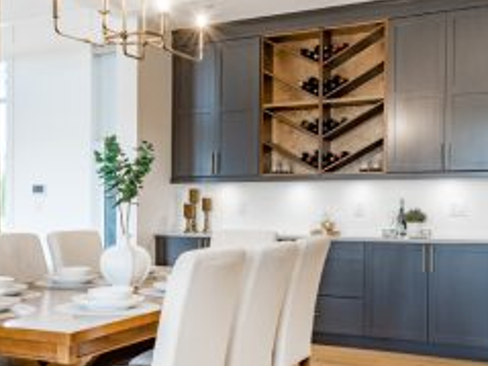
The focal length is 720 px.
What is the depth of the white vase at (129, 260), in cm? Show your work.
Opposite edges: (99, 263), (152, 263)
True span ≈ 21.6 cm
Span in pixels = 152 - 99 = 53 px
Depth = focal length · true span / span in pixels = 720 · 21.6 / 53 = 293.4 cm
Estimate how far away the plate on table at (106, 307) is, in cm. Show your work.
Opposite edges: (67, 308), (144, 305)
True span ≈ 26.4 cm
Span in pixels = √((144 - 67)² + (308 - 305)²) = 77 px
Depth = focal length · true span / span in pixels = 720 · 26.4 / 77 = 246.9 cm
